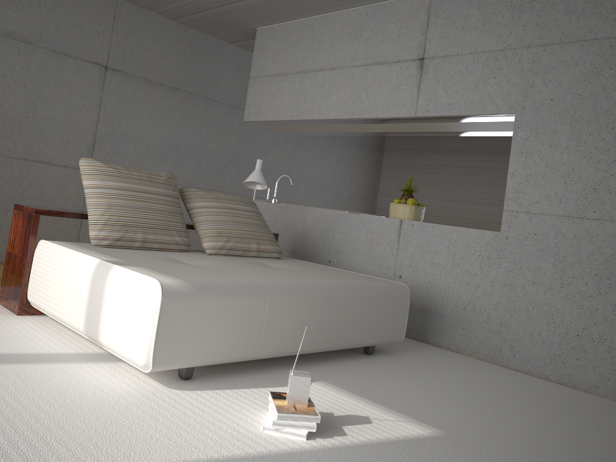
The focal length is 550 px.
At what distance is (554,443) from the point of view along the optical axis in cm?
275

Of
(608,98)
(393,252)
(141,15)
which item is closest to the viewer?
(608,98)

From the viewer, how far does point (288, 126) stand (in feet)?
21.6

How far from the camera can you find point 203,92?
729 centimetres

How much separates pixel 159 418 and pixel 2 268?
152 inches

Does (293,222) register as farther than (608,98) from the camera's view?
Yes

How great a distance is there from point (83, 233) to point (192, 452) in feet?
16.0

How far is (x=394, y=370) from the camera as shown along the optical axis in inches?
146

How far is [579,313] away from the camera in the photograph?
392 cm

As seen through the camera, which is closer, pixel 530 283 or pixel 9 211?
pixel 530 283

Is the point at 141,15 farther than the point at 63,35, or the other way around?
the point at 141,15

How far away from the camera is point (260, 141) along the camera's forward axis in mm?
8103

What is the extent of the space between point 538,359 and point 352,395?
5.85 ft

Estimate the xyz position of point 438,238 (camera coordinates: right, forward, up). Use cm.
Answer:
(112, 473, -6)

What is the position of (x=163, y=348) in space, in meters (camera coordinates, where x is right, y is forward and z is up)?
(-0.69, 2.68, -0.56)

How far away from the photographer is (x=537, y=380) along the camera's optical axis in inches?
157

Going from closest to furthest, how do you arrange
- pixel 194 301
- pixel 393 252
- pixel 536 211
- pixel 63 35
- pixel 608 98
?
pixel 194 301, pixel 608 98, pixel 536 211, pixel 393 252, pixel 63 35

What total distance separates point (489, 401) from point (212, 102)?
549 centimetres

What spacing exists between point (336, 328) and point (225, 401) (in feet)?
3.57

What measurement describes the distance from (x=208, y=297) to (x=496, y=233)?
2547 mm

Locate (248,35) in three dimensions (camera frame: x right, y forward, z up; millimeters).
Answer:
(-782, 7023, 2547)

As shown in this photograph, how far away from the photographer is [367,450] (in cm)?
235

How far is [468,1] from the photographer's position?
15.3ft
